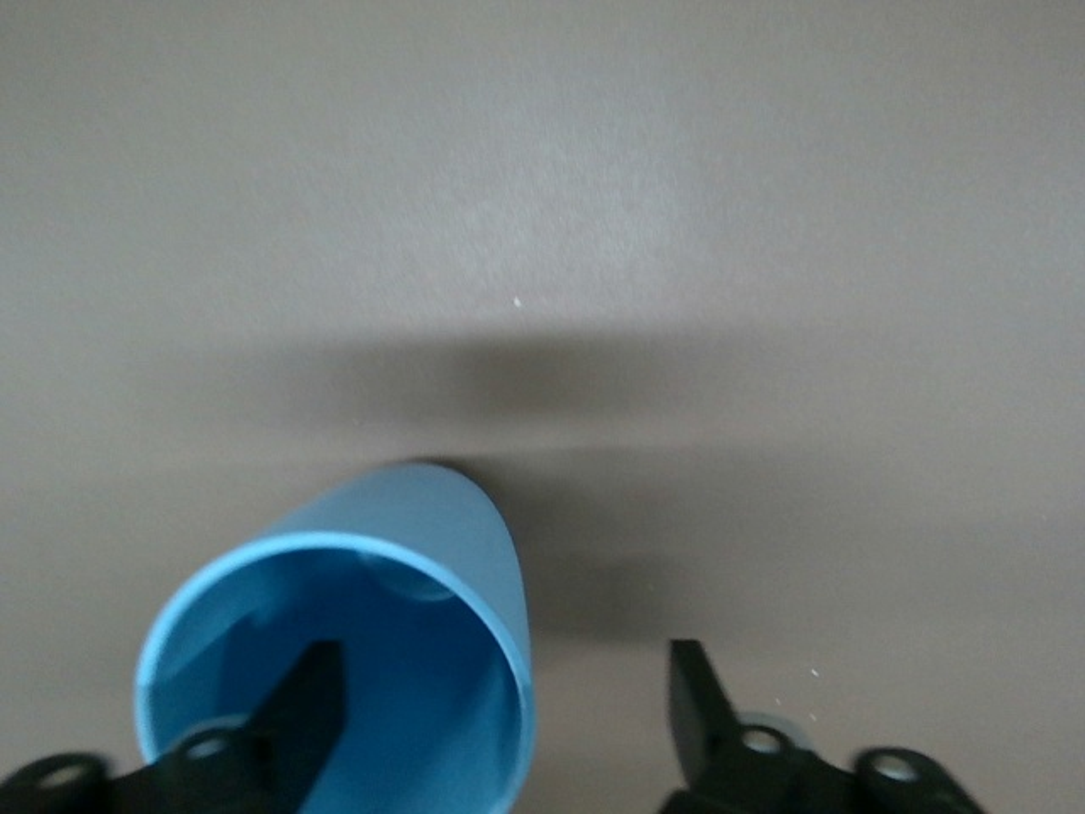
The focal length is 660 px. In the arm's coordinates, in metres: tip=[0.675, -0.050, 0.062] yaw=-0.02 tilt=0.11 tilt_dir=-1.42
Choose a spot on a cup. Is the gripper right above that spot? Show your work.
Cup: at (409, 528)
Going straight down, the gripper lands at: (514, 561)
Error right in the image ≈ -0.022 m
Error up in the image ≈ 0.038 m
Image right, in the arm's axes = (cos(yaw), sin(yaw)) = (cos(-0.02), sin(-0.02)) = (1.000, -0.020)
Image up, in the arm's axes = (-sin(yaw), cos(yaw)) = (0.020, 1.000)
Move = error right × image right + error up × image up = -0.022 × (1.000, -0.020) + 0.038 × (0.020, 1.000) = (-0.021, 0.038) m
New position = tip + move = (0.675, -0.050) + (-0.021, 0.038) = (0.654, -0.012) m
Distance to move = √((-0.021)² + 0.038²) = 0.043 m
Lined up (within 0.02 m)? 0.043 ≥ 0.02, so no
